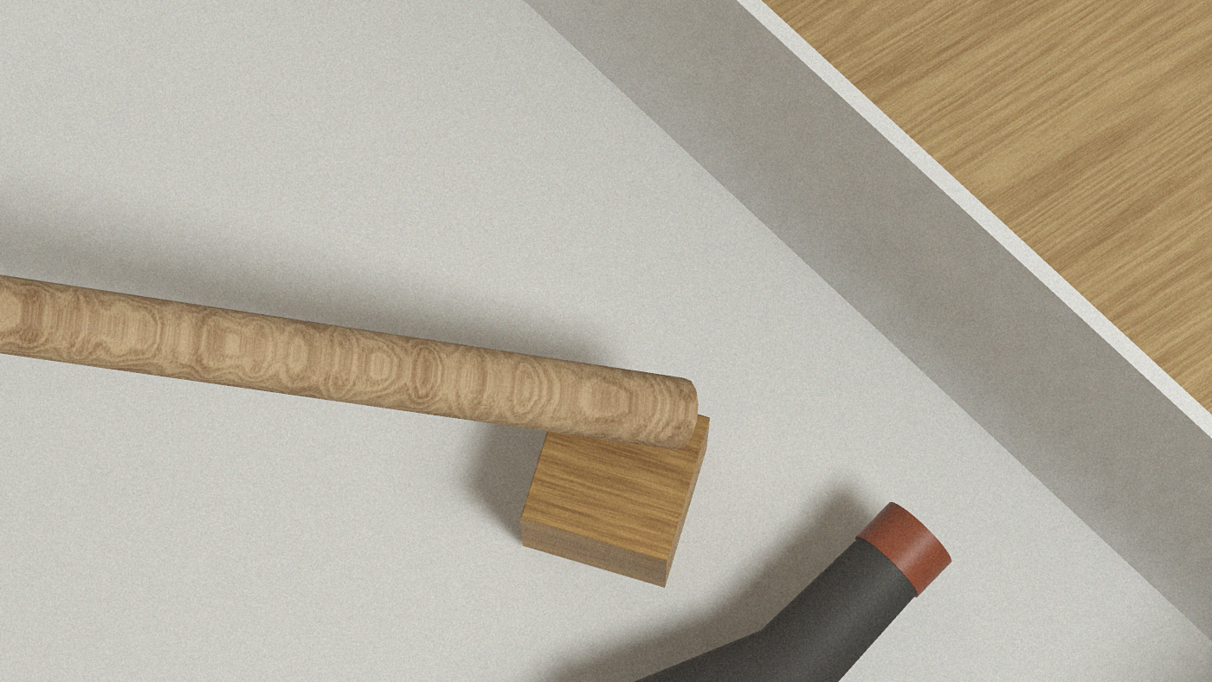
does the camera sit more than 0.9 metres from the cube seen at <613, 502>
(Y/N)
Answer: Y
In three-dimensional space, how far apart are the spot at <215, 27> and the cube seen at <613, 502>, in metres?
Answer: 0.24
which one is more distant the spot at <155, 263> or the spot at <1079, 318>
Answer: spot at <155, 263>
